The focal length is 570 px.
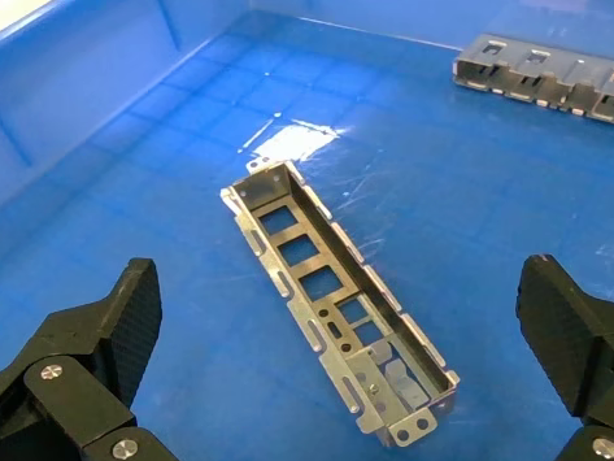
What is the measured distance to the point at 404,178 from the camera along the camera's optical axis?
10.63 inches

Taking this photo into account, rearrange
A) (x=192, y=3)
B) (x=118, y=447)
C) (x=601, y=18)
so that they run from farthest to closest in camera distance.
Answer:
(x=192, y=3), (x=601, y=18), (x=118, y=447)

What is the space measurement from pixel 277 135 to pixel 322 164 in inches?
1.41

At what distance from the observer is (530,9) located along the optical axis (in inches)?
11.67

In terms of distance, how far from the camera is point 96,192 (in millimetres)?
293

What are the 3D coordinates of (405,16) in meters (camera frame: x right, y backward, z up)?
(0.059, -0.340, 0.128)

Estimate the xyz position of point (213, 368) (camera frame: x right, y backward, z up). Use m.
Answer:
(-0.036, -0.217, -0.053)

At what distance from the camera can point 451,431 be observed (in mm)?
189

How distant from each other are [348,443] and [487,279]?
86 millimetres

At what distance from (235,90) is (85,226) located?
0.121 meters

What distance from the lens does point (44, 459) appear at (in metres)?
0.103

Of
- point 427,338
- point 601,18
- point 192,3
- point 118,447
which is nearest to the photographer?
point 118,447

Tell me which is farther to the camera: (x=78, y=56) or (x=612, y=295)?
(x=78, y=56)

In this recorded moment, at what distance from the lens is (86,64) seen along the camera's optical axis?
31.5 centimetres

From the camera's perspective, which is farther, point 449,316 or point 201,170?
point 201,170

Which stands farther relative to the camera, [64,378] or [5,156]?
[5,156]

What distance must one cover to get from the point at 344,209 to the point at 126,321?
14.9 cm

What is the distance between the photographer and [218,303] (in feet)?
0.779

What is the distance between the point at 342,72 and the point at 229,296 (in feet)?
0.538

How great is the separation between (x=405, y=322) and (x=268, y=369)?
0.056 metres

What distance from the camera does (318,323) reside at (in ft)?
0.656

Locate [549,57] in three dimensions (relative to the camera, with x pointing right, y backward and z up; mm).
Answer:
(126, -294, 89)

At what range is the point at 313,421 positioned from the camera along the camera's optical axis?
198 mm
